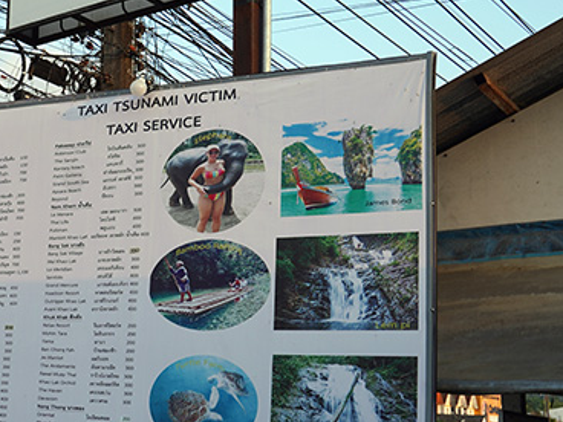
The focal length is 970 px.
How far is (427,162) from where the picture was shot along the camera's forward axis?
4395 millimetres

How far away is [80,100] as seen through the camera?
17.0 ft

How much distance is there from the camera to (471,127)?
20.7 feet

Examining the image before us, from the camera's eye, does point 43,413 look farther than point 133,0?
No

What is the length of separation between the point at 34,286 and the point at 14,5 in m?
3.01

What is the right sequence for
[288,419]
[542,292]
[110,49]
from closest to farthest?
1. [288,419]
2. [542,292]
3. [110,49]

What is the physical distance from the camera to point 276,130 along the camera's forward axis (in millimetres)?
4705

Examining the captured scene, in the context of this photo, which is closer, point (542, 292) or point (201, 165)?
point (201, 165)

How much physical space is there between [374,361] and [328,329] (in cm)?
25

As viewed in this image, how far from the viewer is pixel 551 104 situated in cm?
617

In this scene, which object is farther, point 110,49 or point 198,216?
point 110,49

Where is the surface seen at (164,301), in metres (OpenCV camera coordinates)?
(-0.57, 0.44, 4.69)

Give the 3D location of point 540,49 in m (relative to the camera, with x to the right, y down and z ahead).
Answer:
(1.38, -0.88, 5.68)

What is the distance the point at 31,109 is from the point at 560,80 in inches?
121

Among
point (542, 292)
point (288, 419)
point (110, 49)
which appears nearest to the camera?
point (288, 419)

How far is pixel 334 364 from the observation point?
4.37 meters

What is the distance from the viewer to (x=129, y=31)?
9257 millimetres

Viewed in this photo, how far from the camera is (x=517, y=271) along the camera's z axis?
19.4ft

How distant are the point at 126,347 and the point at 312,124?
1402mm

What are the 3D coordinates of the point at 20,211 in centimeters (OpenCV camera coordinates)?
(-142, 0, 516)

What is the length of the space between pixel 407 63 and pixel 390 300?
41.8 inches

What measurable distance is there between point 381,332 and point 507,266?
184 cm

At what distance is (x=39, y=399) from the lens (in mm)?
4849
